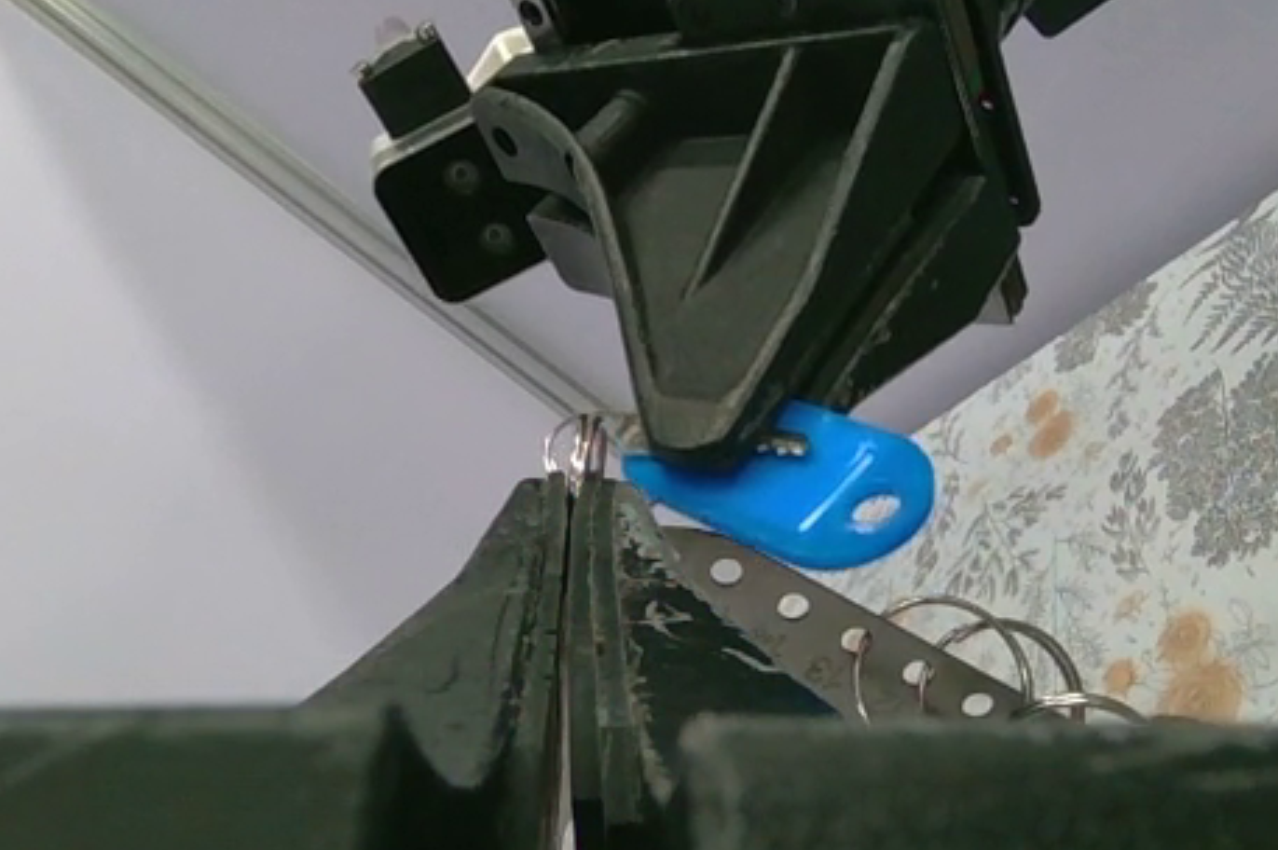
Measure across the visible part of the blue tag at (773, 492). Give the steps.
Physical size ≈ 2.0 cm
Edge pixels: (753, 547), (807, 406)
Size in pixels = √((807 - 753)² + (547 - 406)²) = 151 px
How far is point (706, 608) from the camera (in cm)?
9.9
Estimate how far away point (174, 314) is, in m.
0.95
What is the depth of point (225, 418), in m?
0.93
